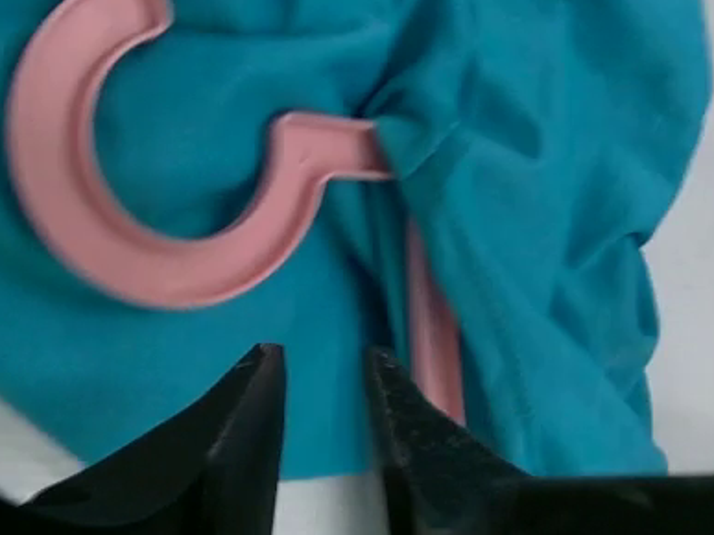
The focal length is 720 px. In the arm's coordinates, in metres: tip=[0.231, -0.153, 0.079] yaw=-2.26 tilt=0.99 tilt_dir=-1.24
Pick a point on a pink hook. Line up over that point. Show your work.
Pink hook: at (148, 268)
Spot straight below the gripper: (190, 324)
Gap right in the image ≈ -0.016 m
Gap up in the image ≈ 0.016 m
Image right, in the arm's axes = (cos(yaw), sin(yaw)) = (cos(-2.26), sin(-2.26)) = (-0.636, -0.772)
Image up, in the arm's axes = (-sin(yaw), cos(yaw)) = (0.772, -0.636)
Move = gap right × image right + gap up × image up = -0.016 × (-0.636, -0.772) + 0.016 × (0.772, -0.636) = (0.023, 0.002) m
Goal = tip + move = (0.231, -0.153) + (0.023, 0.002) = (0.254, -0.151) m
Length of the move = √(0.023² + 0.002²) = 0.023 m
Lined up before moving (within 0.02 m)? 0.023 ≥ 0.02, so no
